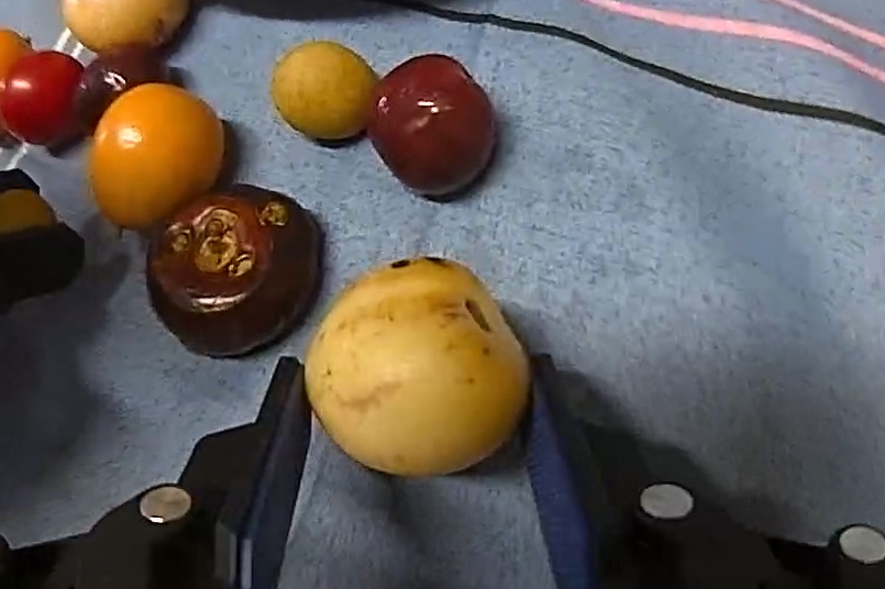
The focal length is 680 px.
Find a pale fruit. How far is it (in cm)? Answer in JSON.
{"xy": [418, 367], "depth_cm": 9.8}
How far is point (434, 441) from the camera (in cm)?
9.8
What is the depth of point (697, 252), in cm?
13.8
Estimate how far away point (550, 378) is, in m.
0.111
